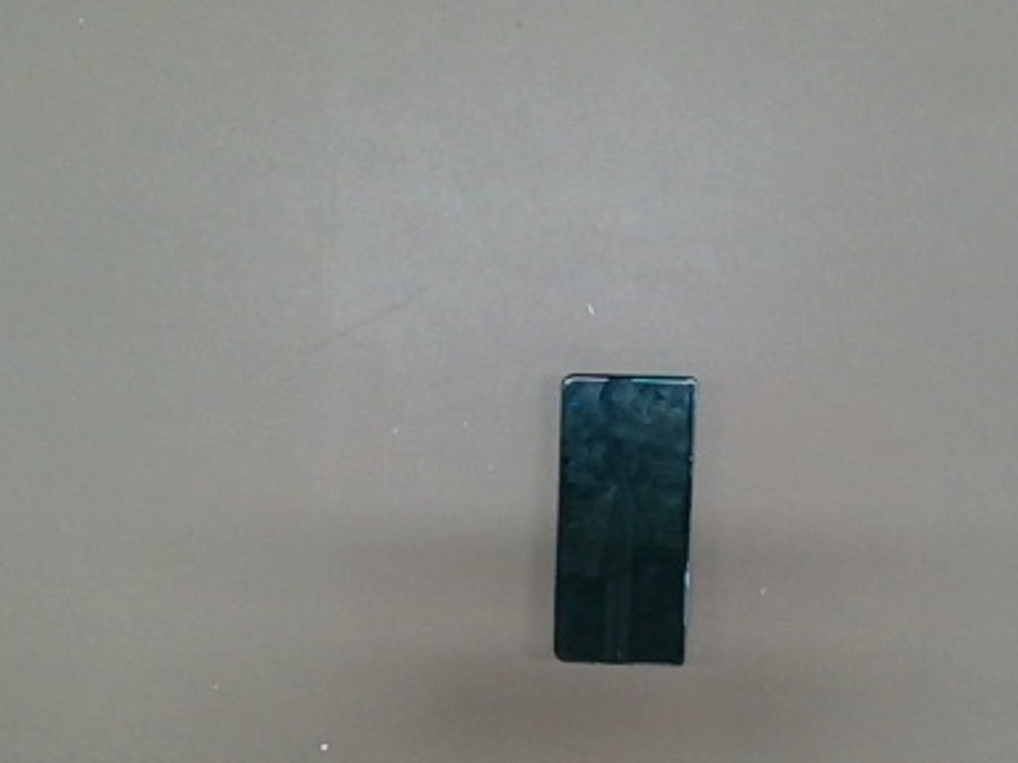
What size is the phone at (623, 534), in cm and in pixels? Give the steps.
Physical span: about 15.5 cm
Opposite edges: (619, 663), (629, 377)
Span in the image = sqrt((629 - 619)^2 + (663 - 377)^2) = 286 px
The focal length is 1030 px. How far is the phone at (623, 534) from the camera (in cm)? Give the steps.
Distance from the camera = focal length * physical span / span in the image = 1030 * 15.5 / 286 = 55.8 cm
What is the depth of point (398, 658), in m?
0.57
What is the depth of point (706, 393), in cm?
55.1
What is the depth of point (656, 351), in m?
0.55
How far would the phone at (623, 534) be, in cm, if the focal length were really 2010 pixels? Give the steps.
Distance from the camera = focal length * physical span / span in the image = 2010 * 15.5 / 286 = 108.9 cm
